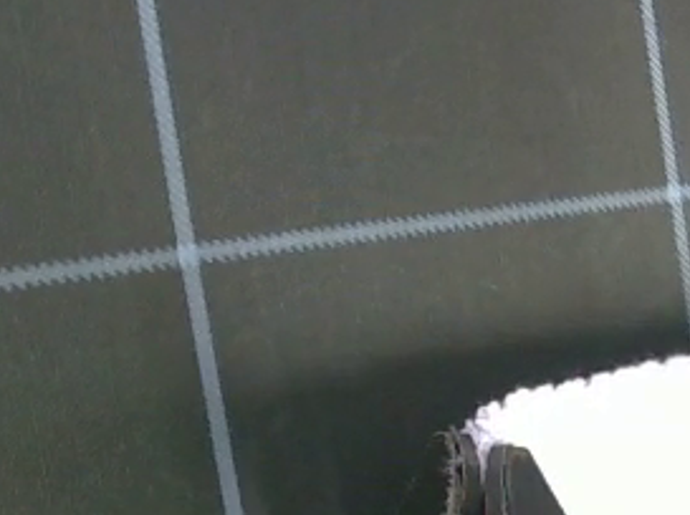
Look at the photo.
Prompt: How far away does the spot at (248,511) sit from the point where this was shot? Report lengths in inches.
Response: ~7.1 inches.

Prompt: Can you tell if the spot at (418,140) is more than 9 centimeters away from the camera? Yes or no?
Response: Yes.

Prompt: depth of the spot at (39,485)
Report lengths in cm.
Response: ~17.1 centimeters.

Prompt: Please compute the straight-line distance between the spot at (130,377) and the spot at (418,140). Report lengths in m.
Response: ~0.070 meters.

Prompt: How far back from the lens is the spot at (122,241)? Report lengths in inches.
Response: ~7.1 inches.

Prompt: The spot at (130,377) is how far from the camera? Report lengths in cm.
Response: ~17.7 centimeters.

